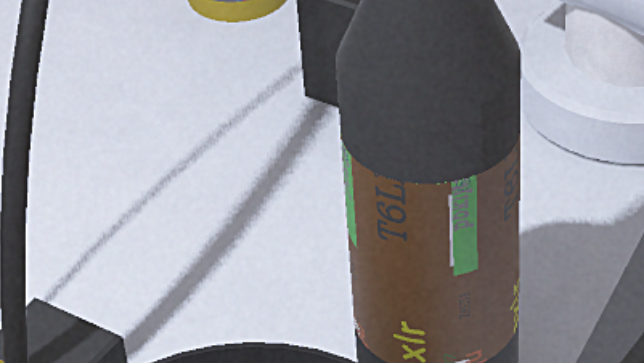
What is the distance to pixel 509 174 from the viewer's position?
0.719 meters

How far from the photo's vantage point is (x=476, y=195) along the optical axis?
0.708m

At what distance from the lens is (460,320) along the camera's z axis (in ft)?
2.463

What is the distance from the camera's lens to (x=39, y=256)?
907 millimetres

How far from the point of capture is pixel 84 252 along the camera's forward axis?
0.906 metres

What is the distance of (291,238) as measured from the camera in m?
0.904

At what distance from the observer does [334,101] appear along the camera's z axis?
98.3 cm

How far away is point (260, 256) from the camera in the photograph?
89.5 centimetres

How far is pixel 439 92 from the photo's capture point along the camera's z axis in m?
0.674
